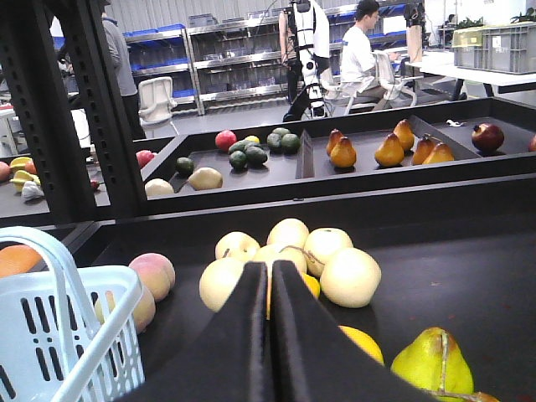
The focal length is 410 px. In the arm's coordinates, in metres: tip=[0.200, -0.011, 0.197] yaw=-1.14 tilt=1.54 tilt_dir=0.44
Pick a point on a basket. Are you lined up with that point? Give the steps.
Basket: pixel (101, 370)
Going straight down, the gripper lands: below the image
Gap right in the image ≈ -0.153 m
Gap up in the image ≈ 0.169 m
Image right, in the arm's axes = (cos(yaw), sin(yaw)) = (cos(-1.14), sin(-1.14)) = (0.418, -0.909)
Image up, in the arm's axes = (-sin(yaw), cos(yaw)) = (0.909, 0.418)
Move = gap right × image right + gap up × image up = -0.153 × (0.418, -0.909) + 0.169 × (0.909, 0.418) = (0.090, 0.210) m
New position = tip + move = (0.200, -0.011) + (0.090, 0.210) = (0.290, 0.199) m
Distance to move = √(0.090² + 0.210²) = 0.228 m
Lined up (within 0.02 m)? 0.228 ≥ 0.02, so no
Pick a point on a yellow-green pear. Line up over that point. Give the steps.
Yellow-green pear: pixel (430, 363)
Going straight down, the gripper lands: below the image
Gap right in the image ≈ 0.136 m
Gap up in the image ≈ 0.191 m
Image right, in the arm's axes = (cos(yaw), sin(yaw)) = (cos(-1.14), sin(-1.14)) = (0.418, -0.909)
Image up, in the arm's axes = (-sin(yaw), cos(yaw)) = (0.909, 0.418)
Move = gap right × image right + gap up × image up = 0.136 × (0.418, -0.909) + 0.191 × (0.909, 0.418) = (0.230, -0.044) m
New position = tip + move = (0.200, -0.011) + (0.230, -0.044) = (0.430, -0.055) m
Distance to move = √(0.230² + (-0.044)²) = 0.234 m
Lined up before the move (within 0.02 m)? 0.234 ≥ 0.02, so no
